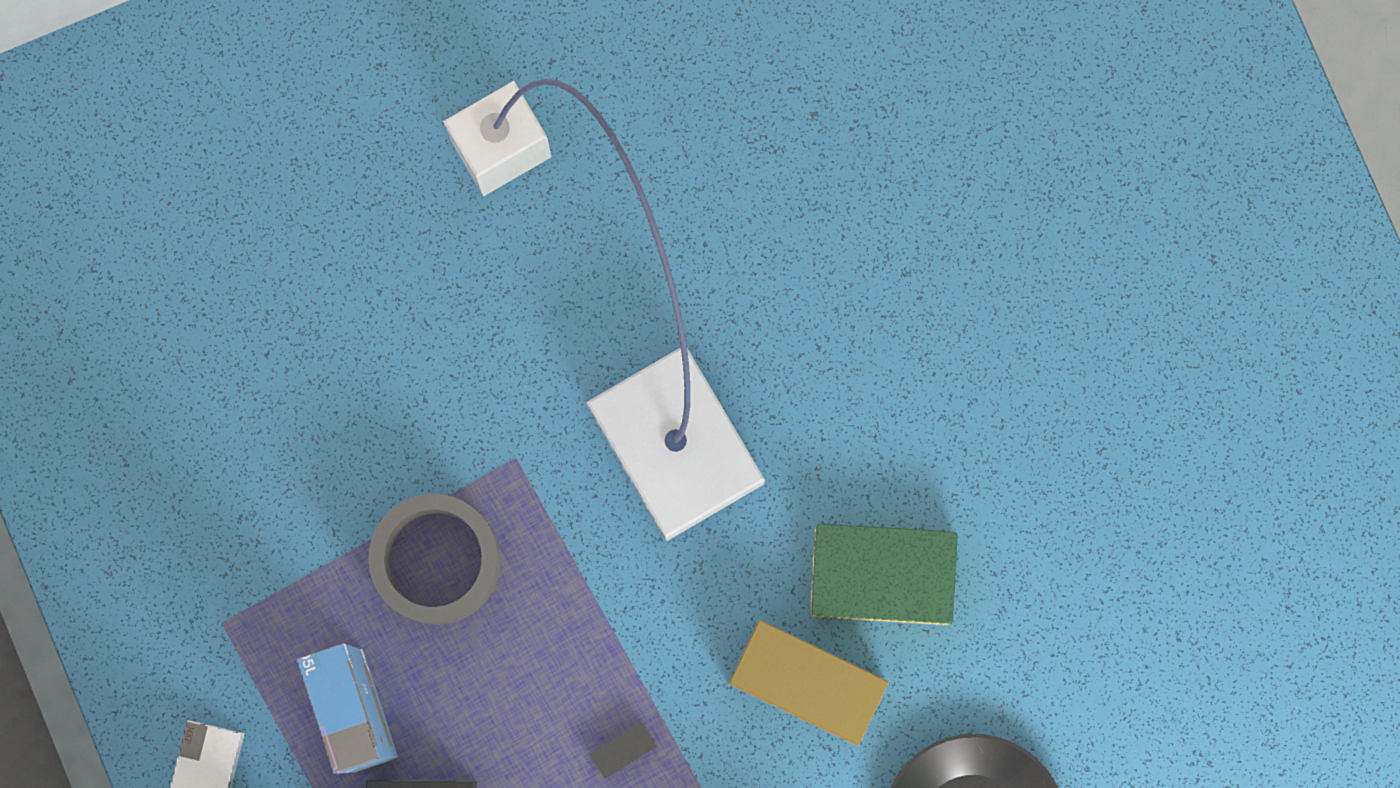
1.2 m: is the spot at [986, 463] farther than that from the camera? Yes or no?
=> Yes
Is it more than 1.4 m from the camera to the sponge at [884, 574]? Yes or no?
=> Yes
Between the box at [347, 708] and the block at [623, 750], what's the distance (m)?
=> Just about 0.26 m.
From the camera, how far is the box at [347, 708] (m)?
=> The box at [347, 708] sits about 2.70 m away.
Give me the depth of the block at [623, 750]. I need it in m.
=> The depth is 2.85 m.
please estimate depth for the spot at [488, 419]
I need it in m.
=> Looks like 2.90 m.
